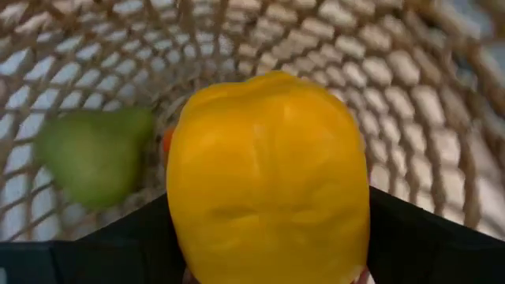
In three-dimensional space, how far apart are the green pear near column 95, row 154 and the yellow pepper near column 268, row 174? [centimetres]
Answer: 15.4 centimetres
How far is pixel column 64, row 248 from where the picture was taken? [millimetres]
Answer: 36 millimetres
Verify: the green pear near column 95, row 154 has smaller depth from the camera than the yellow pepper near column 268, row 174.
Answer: no
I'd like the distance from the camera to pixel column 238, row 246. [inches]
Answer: 2.8 inches
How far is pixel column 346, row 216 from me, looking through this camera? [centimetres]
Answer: 7.4 centimetres
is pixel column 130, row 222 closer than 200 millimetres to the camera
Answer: yes
